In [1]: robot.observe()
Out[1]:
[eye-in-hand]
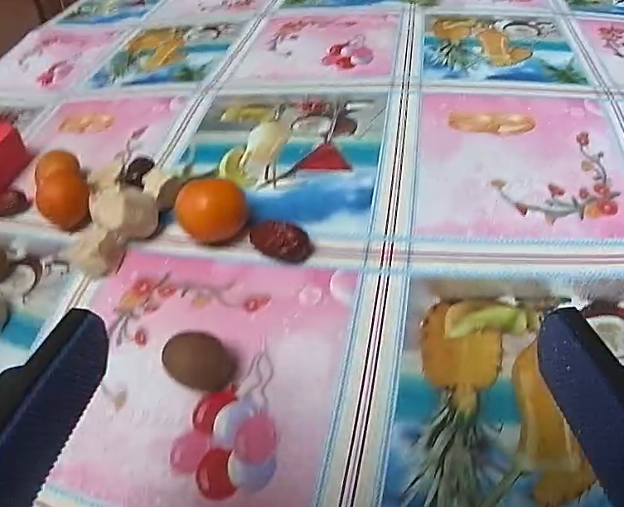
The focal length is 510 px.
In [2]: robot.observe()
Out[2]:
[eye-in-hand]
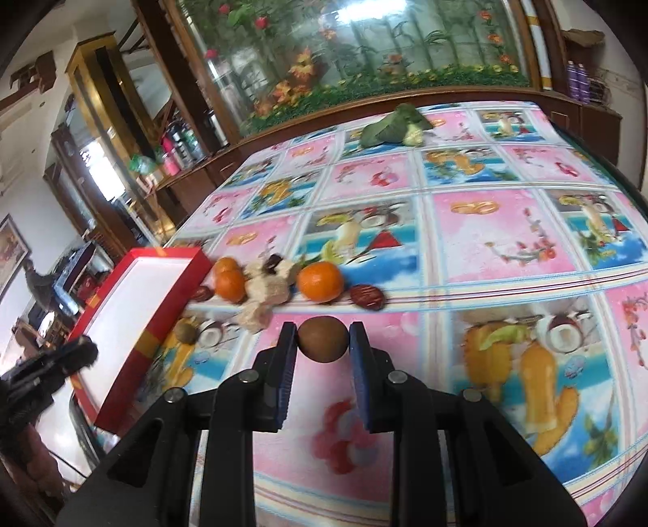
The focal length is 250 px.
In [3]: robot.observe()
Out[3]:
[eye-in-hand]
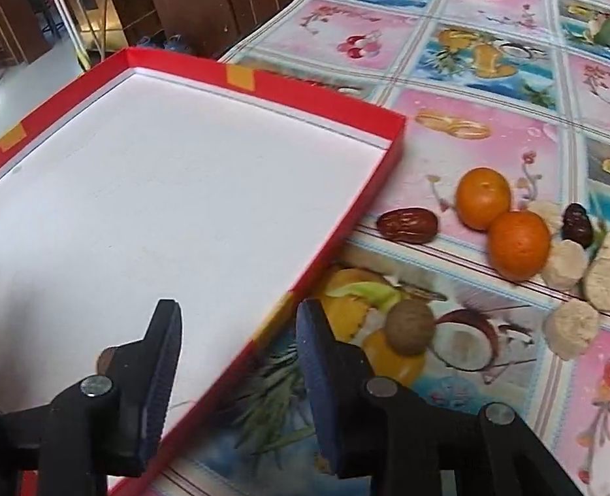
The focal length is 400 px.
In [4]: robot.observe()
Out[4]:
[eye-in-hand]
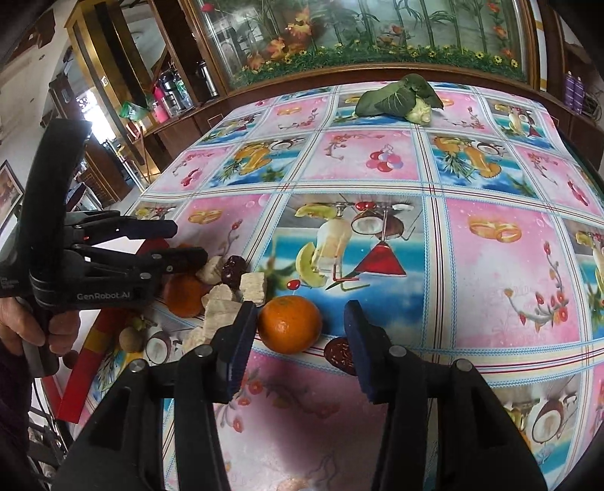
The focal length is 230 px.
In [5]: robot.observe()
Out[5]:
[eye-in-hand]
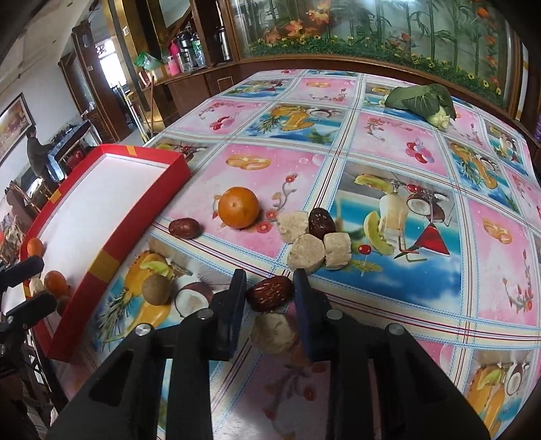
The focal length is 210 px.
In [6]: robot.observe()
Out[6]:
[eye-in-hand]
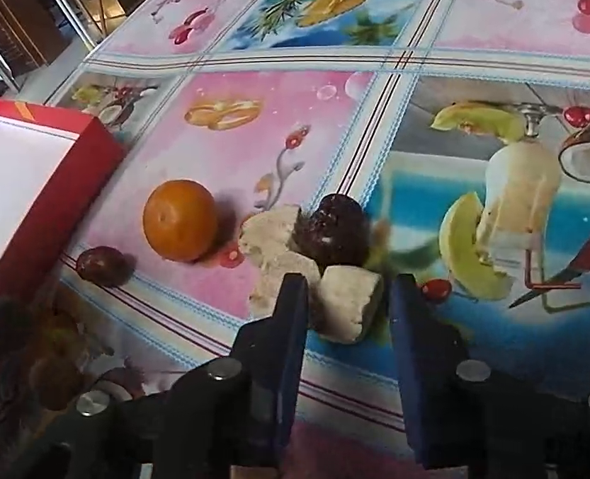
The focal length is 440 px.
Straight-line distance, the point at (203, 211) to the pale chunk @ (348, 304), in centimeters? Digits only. 6.8
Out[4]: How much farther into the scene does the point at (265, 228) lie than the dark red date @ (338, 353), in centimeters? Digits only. 9.3
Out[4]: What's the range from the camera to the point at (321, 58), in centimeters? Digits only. 90.1
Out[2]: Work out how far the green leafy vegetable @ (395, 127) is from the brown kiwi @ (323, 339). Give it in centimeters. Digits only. 39.2
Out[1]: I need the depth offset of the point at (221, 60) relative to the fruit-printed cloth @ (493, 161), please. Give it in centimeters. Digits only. 12.7
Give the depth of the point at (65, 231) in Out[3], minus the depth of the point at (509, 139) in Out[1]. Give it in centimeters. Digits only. -6.5
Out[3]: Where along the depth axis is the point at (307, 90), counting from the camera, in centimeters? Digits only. 24.2
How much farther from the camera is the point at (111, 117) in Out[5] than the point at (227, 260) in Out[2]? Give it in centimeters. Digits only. 216.0
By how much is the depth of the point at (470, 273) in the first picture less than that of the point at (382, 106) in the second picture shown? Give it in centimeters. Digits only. 78.3
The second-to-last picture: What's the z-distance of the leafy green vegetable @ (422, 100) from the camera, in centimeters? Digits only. 22.8
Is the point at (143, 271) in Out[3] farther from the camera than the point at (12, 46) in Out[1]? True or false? False
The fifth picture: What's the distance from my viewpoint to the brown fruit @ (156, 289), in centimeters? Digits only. 12.2
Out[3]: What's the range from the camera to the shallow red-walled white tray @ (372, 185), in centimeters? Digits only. 20.0
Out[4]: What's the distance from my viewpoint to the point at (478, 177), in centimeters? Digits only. 17.7
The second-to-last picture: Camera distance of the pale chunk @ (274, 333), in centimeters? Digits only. 9.8
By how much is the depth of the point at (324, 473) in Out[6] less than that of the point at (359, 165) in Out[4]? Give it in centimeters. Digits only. 11.8
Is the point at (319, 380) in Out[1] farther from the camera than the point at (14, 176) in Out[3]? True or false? False
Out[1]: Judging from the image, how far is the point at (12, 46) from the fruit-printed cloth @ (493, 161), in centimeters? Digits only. 173.3
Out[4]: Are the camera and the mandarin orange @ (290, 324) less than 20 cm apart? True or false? True
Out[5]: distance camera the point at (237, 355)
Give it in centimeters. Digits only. 10.6
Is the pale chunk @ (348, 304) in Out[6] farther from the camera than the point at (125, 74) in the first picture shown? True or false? False
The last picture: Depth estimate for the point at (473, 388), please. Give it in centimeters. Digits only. 7.4
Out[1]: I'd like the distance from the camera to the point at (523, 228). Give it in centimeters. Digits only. 23.2
